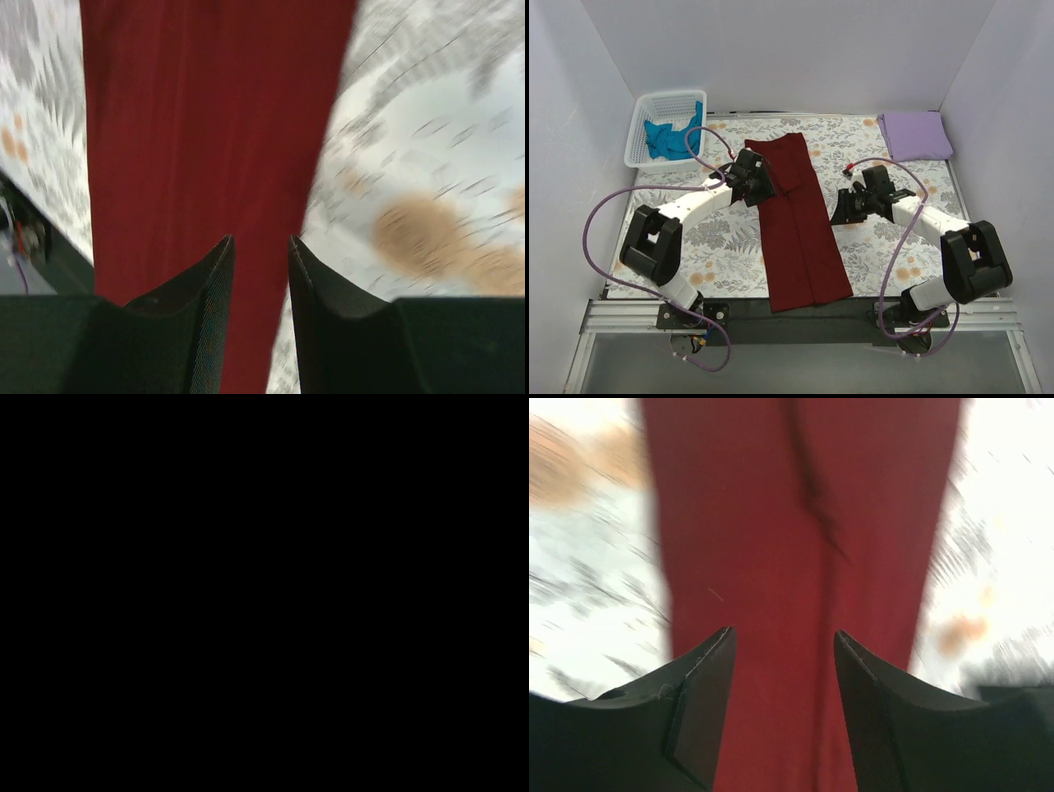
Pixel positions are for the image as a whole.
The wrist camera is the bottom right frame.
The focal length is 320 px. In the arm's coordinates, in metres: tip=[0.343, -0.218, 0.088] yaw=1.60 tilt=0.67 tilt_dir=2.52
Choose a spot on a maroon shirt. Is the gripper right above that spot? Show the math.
Maroon shirt: at (800, 562)
Going straight down, the gripper lands at: (741, 596)
Gap right in the image ≈ 0.040 m
Gap up in the image ≈ 0.018 m
Image right, in the arm's axes = (cos(yaw), sin(yaw)) = (cos(1.60), sin(1.60)) = (-0.029, 1.000)
Image up, in the arm's axes = (-sin(yaw), cos(yaw)) = (-1.000, -0.029)
Move = gap right · image right + gap up · image up = 0.040 · (-0.029, 1.000) + 0.018 · (-1.000, -0.029) = (-0.019, 0.039) m
Goal = tip + move = (0.343, -0.218) + (-0.019, 0.039) = (0.324, -0.179) m
Length of the move = √((-0.019)² + 0.039²) = 0.043 m
Lined up (within 0.02 m)? 0.043 ≥ 0.02, so no
